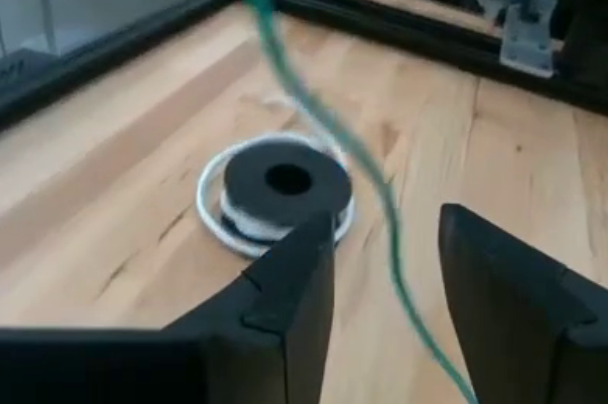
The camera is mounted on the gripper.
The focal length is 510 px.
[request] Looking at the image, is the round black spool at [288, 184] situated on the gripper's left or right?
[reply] Left.
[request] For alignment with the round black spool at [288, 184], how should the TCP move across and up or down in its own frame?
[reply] Left: 0.038 meters and down: 0.059 meters.
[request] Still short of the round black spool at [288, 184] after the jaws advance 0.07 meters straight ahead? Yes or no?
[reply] Yes.
